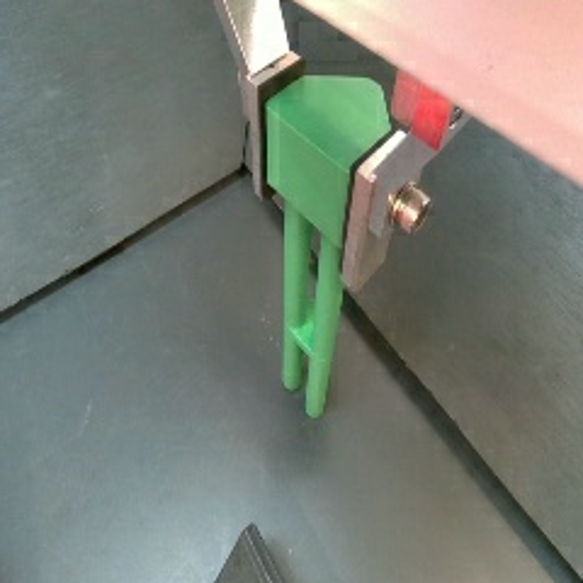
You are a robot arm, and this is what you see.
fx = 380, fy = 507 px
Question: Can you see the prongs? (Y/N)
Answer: Y

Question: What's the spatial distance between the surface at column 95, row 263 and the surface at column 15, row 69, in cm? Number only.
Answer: 11.3

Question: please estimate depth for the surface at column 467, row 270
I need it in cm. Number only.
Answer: 22.2

